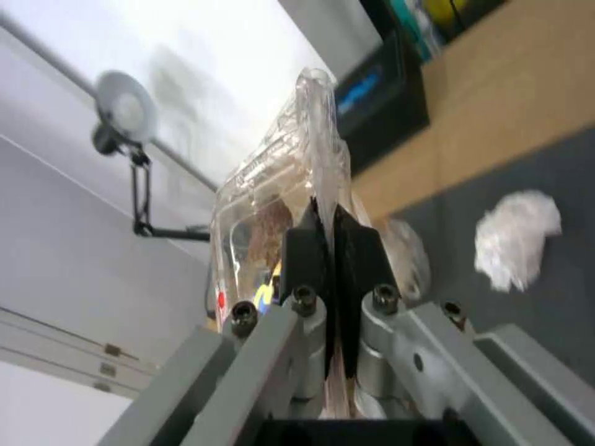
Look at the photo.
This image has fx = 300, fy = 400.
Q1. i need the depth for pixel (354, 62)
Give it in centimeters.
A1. Somewhere near 77.5 centimeters.

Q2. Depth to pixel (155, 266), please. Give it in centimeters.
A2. 120.8 centimeters, roughly.

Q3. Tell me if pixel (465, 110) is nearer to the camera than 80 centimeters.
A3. yes

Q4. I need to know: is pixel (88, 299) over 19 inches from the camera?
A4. yes

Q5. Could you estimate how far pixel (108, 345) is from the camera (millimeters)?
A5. About 1025 millimeters from the camera.

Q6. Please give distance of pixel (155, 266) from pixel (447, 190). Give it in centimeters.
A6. That's roughly 111.6 centimeters.

